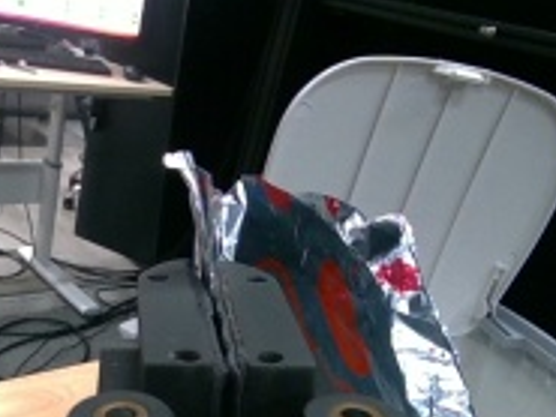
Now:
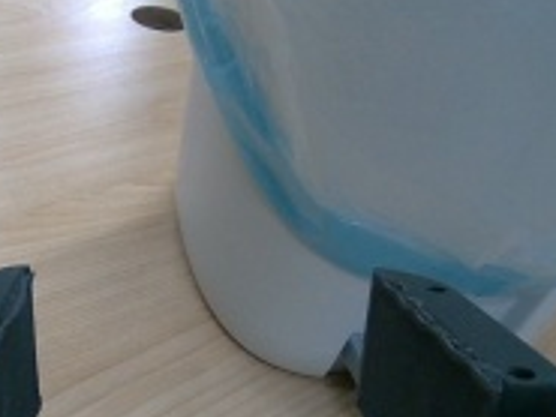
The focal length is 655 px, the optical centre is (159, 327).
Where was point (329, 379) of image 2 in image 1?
out of view
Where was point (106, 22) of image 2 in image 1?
hidden
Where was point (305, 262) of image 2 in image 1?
out of view
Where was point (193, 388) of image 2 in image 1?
out of view
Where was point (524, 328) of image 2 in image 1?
out of view
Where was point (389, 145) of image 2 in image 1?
out of view
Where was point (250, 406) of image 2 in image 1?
out of view
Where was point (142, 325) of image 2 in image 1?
out of view
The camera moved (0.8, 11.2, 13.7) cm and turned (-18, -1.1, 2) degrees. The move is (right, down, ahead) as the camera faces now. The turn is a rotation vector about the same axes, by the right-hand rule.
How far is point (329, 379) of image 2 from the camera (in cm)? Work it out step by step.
Match in image 1: out of view, so can't triangulate
Estimated depth ≈ 28.3 cm
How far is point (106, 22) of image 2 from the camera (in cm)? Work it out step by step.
Match in image 1: hidden, so can't triangulate
Estimated depth ≈ 50.6 cm
